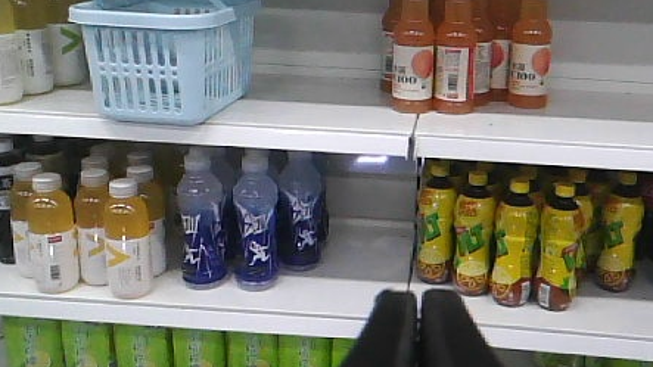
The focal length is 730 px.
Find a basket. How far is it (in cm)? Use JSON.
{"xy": [167, 44], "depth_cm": 95.6}
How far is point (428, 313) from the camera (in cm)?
10.8
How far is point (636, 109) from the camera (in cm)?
118.9
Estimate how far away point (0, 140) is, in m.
1.199
